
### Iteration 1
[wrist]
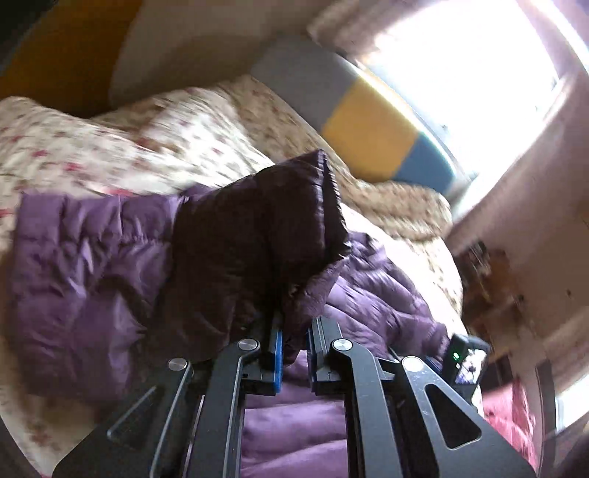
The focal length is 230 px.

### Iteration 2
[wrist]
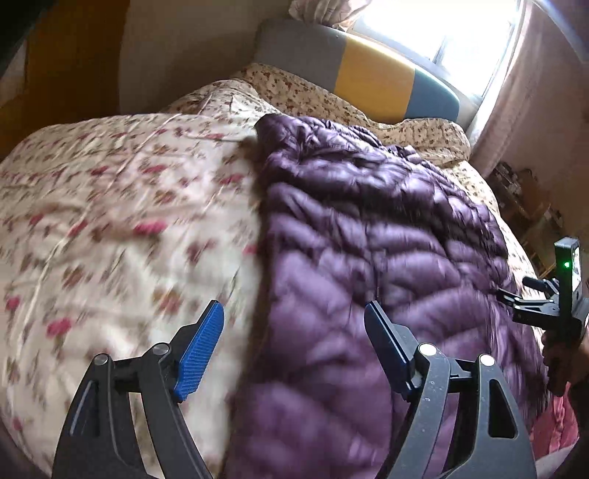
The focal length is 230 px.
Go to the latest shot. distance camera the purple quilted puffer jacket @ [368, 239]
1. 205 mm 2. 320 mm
1
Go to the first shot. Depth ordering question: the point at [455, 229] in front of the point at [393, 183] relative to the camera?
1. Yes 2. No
2
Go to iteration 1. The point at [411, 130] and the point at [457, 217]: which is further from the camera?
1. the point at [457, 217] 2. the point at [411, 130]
1
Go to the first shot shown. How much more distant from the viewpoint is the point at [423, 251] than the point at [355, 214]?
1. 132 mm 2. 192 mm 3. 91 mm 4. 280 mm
4
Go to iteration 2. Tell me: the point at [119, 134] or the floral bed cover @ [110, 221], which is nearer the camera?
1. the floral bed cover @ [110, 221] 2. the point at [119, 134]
1
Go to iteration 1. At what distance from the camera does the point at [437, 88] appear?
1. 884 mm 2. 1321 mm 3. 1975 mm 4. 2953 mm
1
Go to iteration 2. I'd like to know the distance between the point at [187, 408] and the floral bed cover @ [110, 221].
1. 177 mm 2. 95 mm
1
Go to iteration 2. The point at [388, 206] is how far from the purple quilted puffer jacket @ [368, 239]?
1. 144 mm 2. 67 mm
2
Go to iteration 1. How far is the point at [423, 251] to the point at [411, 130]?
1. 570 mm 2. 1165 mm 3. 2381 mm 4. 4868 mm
1
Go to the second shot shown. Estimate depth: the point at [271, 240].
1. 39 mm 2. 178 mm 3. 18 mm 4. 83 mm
2
